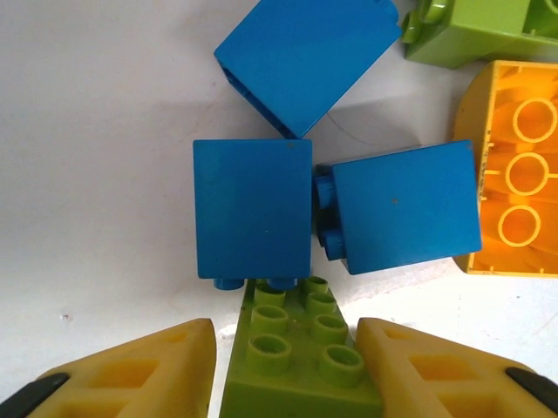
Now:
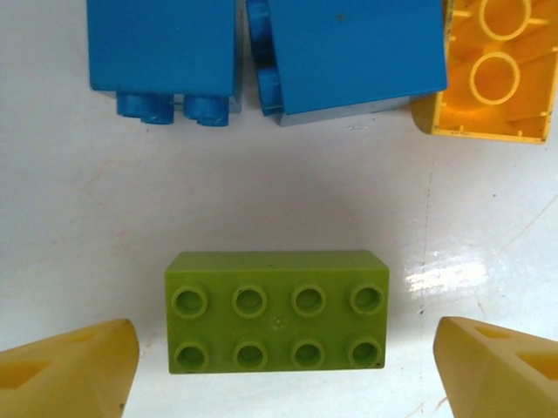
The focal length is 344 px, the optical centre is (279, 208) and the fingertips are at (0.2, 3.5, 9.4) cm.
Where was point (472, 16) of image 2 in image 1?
[500, 175]
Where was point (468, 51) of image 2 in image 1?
[495, 193]
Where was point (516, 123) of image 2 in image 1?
[538, 256]
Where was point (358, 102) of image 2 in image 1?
[410, 264]
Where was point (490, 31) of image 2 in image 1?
[514, 189]
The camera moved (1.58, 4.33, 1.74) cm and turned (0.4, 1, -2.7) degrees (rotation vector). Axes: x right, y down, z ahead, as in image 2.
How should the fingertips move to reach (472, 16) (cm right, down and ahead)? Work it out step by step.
Match in image 1: (500, 175)
Lens distortion: small
Corrected for the turn = (500, 175) rotated by (-0.4, -1, 2.7) degrees = (493, 188)
Disparity in y = 188 - 16 = 172 px
Pixels from centre = 188 - 208 = -20 px
Depth = (focal length * move down - pixels from centre * move ahead) / disparity = (344 * 4.33 - (-20) * 1.74) / 172 = (1489.52 - (-34.8)) / 172 = 1524.32 / 172 = 8.9 cm
Right of the camera = (x - centre x) * depth / focal length = (472 - 279) * 8.9 / 344 = 5.0 cm
Down from the camera = (y - centre y) * depth / focal length = (16 - 208) * 8.9 / 344 = -5.0 cm
From the fingertips = (right, down, depth) - fingertips = (5.0, -5.0, 8.9) - (0.2, 3.5, 9.4) = (4.8, -8.5, -0.5) cm
Between the fingers? no
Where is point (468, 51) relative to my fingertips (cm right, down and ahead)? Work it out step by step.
Match in image 1: (495, 193)
Lens distortion: small
Corrected for the turn = (495, 193) rotated by (-0.4, -1, 2.7) degrees = (487, 205)
Disparity in y = 205 - 51 = 154 px
Pixels from centre = 205 - 208 = -3 px
Depth = (focal length * move down - pixels from centre * move ahead) / disparity = (344 * 4.33 - (-3) * 1.74) / 154 = (1489.52 - (-5.22)) / 154 = 1494.74 / 154 = 9.7 cm
Right of the camera = (x - centre x) * depth / focal length = (468 - 279) * 9.7 / 344 = 5.3 cm
Down from the camera = (y - centre y) * depth / focal length = (51 - 208) * 9.7 / 344 = -4.4 cm
From the fingertips = (right, down, depth) - fingertips = (5.3, -4.4, 9.7) - (0.2, 3.5, 9.4) = (5.1, -7.9, 0.3) cm
Between the fingers? no
